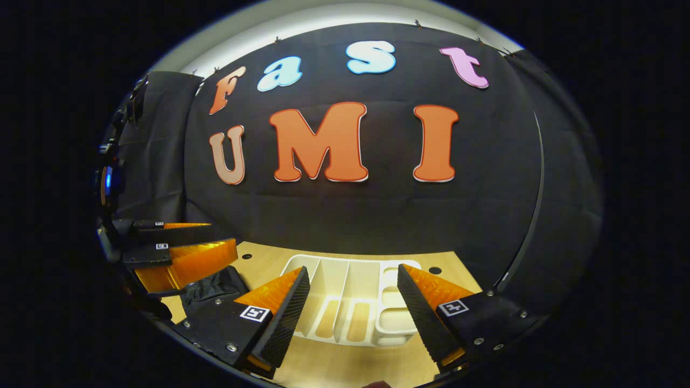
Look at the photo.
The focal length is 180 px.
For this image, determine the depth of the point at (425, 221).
Estimated at 60.6cm.
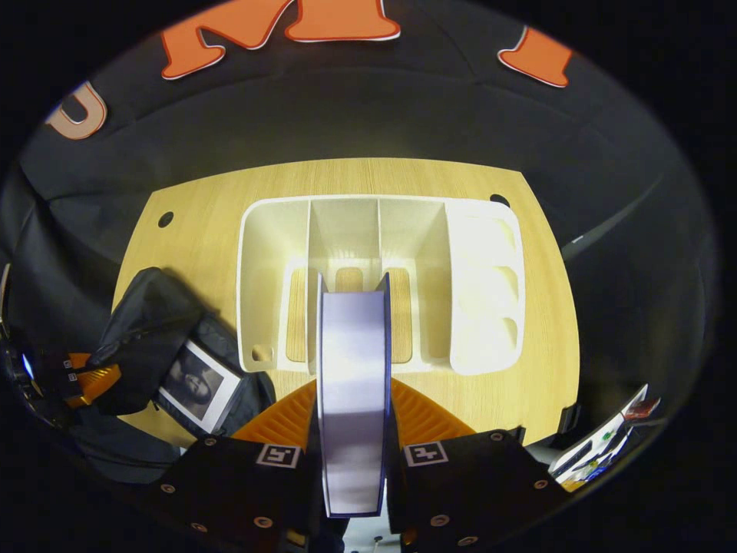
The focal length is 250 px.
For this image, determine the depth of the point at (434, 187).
Estimated at 50.2cm.
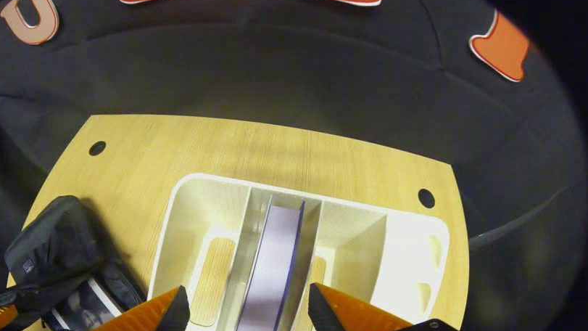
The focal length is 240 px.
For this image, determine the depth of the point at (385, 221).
Estimated at 25.4cm.
